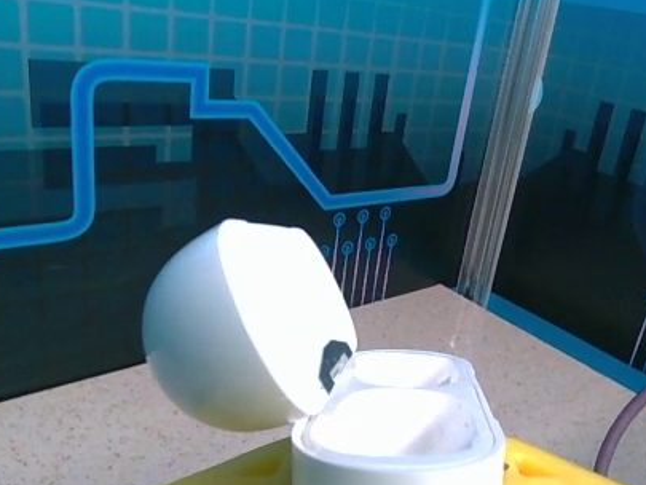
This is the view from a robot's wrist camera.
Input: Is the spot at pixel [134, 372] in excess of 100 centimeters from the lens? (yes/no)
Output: no
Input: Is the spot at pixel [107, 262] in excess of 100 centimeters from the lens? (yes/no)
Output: no
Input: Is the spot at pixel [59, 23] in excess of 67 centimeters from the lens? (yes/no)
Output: no
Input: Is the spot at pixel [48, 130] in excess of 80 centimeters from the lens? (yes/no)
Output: no
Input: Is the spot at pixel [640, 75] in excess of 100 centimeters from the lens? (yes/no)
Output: no
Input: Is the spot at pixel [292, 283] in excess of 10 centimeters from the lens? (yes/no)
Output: no
